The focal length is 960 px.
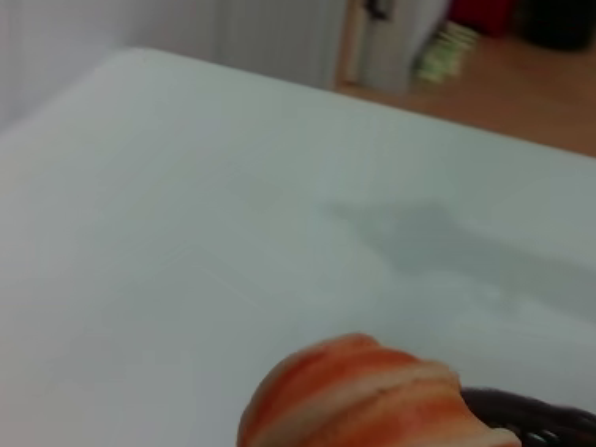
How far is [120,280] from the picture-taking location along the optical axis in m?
0.636

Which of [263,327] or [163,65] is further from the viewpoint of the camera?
[163,65]

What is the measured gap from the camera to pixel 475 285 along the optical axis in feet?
2.229

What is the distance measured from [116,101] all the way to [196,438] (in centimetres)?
40.5

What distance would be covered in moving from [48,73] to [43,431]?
0.390m

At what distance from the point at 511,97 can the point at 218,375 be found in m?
1.966

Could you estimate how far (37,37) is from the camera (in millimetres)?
785

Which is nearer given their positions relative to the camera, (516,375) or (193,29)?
(516,375)

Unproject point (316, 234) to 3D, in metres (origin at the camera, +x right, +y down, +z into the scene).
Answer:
(0.014, 0.008, 0.709)

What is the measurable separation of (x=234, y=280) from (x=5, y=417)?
0.598 ft

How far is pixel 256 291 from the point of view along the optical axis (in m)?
0.643

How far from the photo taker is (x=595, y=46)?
274.1 centimetres

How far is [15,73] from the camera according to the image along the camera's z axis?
2.524 ft

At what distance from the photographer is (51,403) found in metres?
0.538

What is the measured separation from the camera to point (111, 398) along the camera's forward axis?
547 mm

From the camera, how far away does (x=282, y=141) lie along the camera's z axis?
822mm

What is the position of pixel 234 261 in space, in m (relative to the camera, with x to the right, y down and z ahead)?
(-0.044, 0.026, 0.669)

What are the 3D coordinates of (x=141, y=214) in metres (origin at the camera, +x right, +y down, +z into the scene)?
(-0.115, -0.007, 0.704)

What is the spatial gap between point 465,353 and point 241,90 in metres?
0.382

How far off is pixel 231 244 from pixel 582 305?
0.248 m

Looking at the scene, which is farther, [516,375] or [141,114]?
[141,114]
